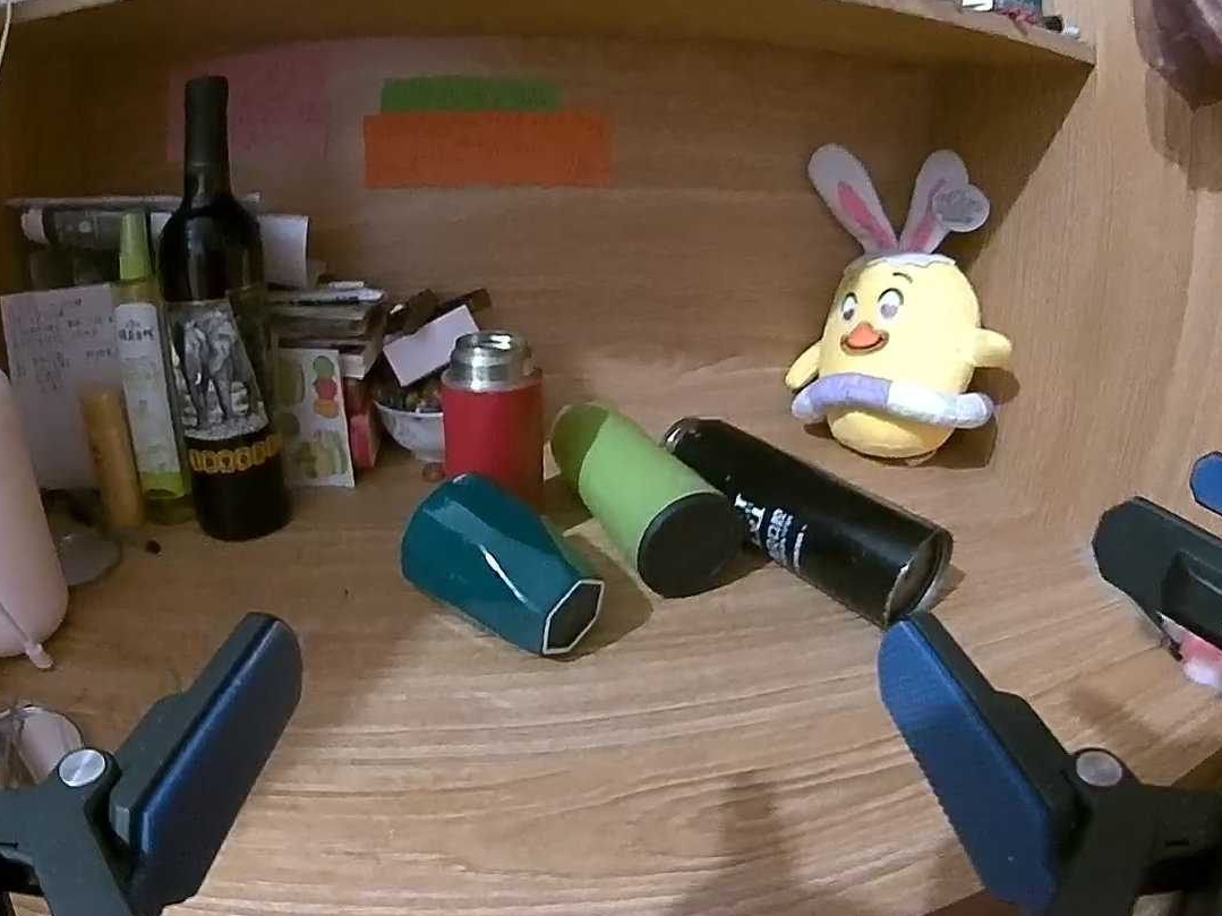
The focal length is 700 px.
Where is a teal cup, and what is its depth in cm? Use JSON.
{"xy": [480, 550], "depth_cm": 32.9}
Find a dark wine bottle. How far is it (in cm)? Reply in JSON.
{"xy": [210, 254], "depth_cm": 35.9}
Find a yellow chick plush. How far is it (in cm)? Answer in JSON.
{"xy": [903, 347], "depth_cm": 51.1}
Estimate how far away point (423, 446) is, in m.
0.53
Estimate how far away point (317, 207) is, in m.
0.54
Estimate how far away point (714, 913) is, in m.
0.20
